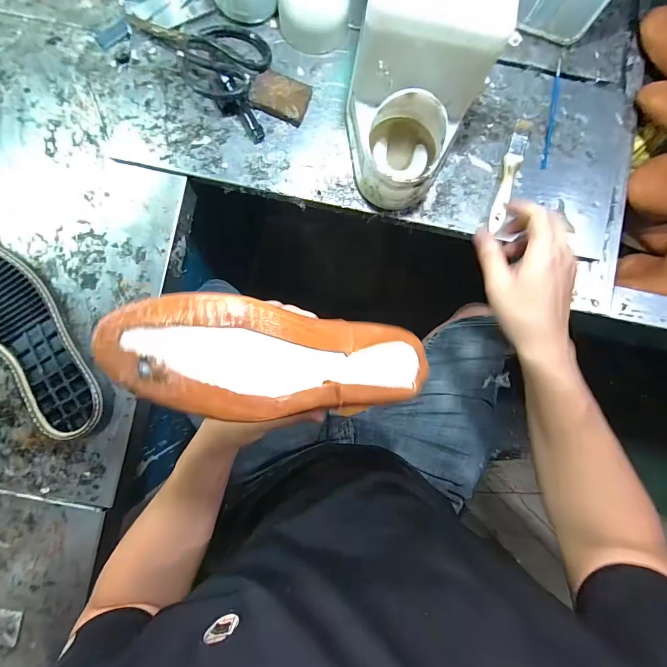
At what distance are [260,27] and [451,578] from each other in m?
0.657

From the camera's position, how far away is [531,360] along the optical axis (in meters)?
0.347

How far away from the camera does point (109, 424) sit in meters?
0.413

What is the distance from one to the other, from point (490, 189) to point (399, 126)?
0.146 m

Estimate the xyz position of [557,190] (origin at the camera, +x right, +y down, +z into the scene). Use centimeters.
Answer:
(30.5, -19.5, 46.0)

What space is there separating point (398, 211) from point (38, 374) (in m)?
0.479

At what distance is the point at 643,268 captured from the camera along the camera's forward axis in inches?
21.66

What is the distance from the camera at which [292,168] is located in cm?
43.9

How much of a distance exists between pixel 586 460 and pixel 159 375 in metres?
0.402

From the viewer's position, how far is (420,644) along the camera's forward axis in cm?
22.7

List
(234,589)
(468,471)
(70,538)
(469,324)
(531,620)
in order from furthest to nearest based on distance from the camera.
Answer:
(469,324) → (468,471) → (70,538) → (234,589) → (531,620)

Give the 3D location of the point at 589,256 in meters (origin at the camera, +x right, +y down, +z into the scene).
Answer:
(0.351, -0.105, 0.464)

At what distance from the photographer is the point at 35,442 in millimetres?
412

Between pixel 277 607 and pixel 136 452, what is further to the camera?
pixel 136 452

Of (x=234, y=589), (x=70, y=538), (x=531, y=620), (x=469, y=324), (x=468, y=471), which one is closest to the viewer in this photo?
(x=531, y=620)

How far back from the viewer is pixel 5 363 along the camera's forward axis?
406mm

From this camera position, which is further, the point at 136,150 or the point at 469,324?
the point at 469,324

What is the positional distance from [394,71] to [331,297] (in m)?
0.782

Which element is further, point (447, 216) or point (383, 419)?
point (383, 419)

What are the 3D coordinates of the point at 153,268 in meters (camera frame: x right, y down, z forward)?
(-0.227, -0.082, 0.428)

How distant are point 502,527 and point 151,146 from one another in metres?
0.919

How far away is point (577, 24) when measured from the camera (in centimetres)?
43.9

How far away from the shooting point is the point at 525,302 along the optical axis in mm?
343
